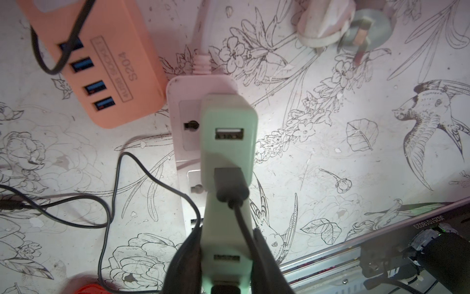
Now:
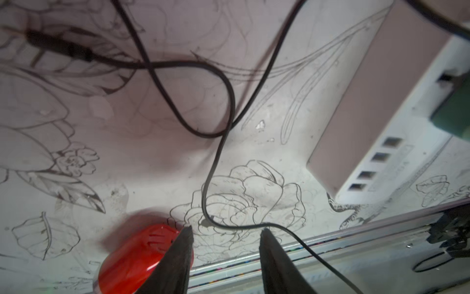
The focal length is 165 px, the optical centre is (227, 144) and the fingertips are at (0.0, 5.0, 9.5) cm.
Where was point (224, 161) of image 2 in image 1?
[121, 237]
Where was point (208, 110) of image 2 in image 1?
[96, 213]
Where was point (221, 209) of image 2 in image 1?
[135, 268]
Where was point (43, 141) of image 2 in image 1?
[10, 243]
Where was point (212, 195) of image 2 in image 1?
[123, 259]
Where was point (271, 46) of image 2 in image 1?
[115, 179]
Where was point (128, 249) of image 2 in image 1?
out of view
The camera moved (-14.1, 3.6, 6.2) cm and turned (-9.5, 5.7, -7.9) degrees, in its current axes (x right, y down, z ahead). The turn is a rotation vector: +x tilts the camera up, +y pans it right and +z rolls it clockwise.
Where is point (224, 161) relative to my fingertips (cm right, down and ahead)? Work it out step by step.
Match in image 1: (121, 237)
Lens distortion: small
With the camera's turn undone = (121, 237) rotated by (9.5, -5.7, 7.9) degrees = (95, 193)
Parallax in x = 95 - 224 = -129 px
Pixels from centre = 95 - 227 = -132 px
Depth = (focal length · move right - pixels from centre · move ahead) / parallax = (165 · (-14.1) - (-132) · 6.2) / (-129) = (-2326.5 - (-818.4)) / (-129) = -1508.1 / (-129) = 11.7 cm
Right of the camera = (x - centre x) · depth / focal length = (224 - 227) · 11.7 / 165 = -0.2 cm
Down from the camera = (y - centre y) · depth / focal length = (161 - 144) · 11.7 / 165 = 1.2 cm
Offset = (right, down, depth) - fingertips = (-0.2, 1.2, 11.7) - (0.0, 5.0, 9.5) = (-0.2, -3.8, 2.2) cm
Would closing now pinch that exact spot? no
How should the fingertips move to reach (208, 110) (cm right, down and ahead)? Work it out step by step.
Match in image 1: (96, 213)
Lens distortion: small
With the camera's turn undone = (96, 213) rotated by (9.5, -5.7, 7.9) degrees = (67, 167)
Parallax in x = 67 - 208 = -141 px
Pixels from centre = 67 - 227 = -160 px
Depth = (focal length · move right - pixels from centre · move ahead) / parallax = (165 · (-14.1) - (-160) · 6.2) / (-141) = (-2326.5 - (-992)) / (-141) = -1334.5 / (-141) = 9.5 cm
Right of the camera ≈ -1.1 cm
Down from the camera ≈ -1.8 cm
Offset = (right, down, depth) - fingertips = (-1.1, -1.8, 9.5) - (0.0, 5.0, 9.5) = (-1.1, -6.8, 0.0) cm
Would closing now pinch that exact spot? no
